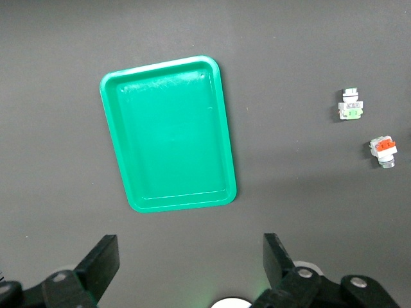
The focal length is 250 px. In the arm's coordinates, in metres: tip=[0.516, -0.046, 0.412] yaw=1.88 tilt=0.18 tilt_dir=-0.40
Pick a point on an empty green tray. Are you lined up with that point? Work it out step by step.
Empty green tray: at (168, 134)
Where the gripper would land: (224, 145)
Offset right in the picture ≈ -0.130 m
Offset up in the picture ≈ 0.020 m
Picture right, in the arm's axes = (cos(yaw), sin(yaw)) = (cos(1.88), sin(1.88)) = (-0.304, 0.953)
Picture up, in the arm's axes = (-sin(yaw), cos(yaw)) = (-0.953, -0.304)
Move = offset right × picture right + offset up × picture up = -0.130 × (-0.304, 0.953) + 0.020 × (-0.953, -0.304) = (0.020, -0.130) m
Goal = tip + move = (0.516, -0.046) + (0.020, -0.130) = (0.536, -0.176) m
Length of the move = √(0.020² + (-0.130)²) = 0.132 m
Lined up (within 0.02 m)? 0.132 ≥ 0.02, so no
